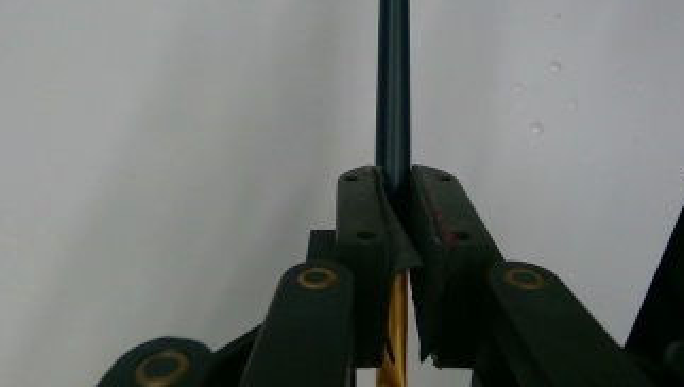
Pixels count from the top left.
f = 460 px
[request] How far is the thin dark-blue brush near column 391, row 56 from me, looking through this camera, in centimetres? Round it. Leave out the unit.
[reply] 9
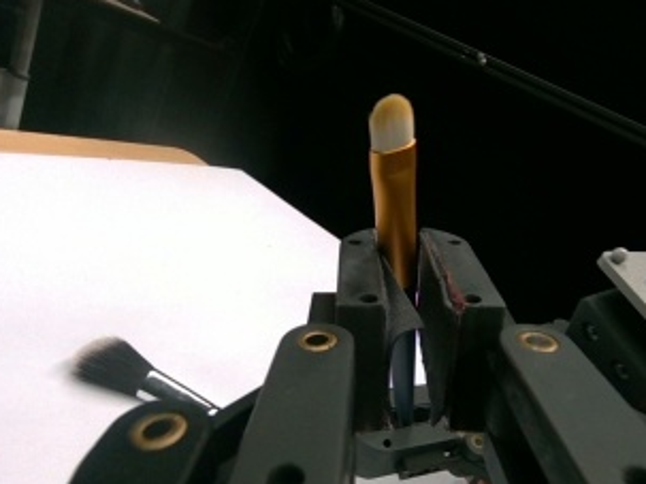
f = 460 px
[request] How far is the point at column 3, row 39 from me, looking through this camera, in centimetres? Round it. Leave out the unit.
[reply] 151
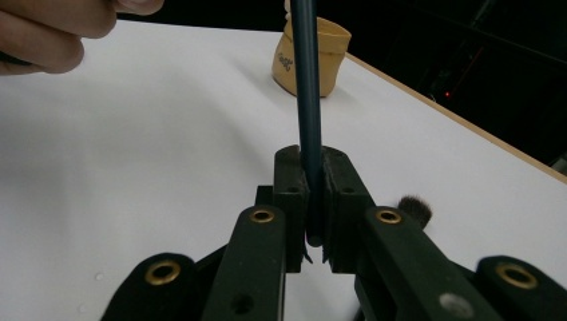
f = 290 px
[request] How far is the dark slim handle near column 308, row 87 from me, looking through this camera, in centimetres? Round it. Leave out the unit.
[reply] 8
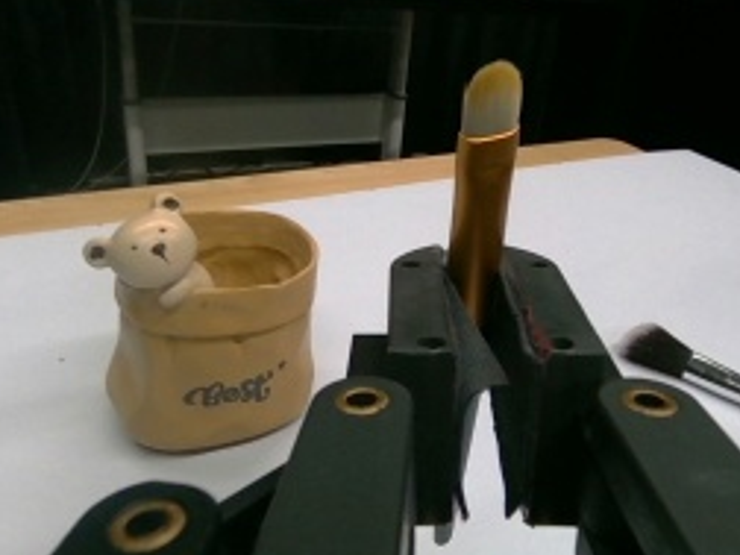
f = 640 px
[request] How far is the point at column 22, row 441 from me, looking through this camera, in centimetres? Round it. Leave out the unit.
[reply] 26
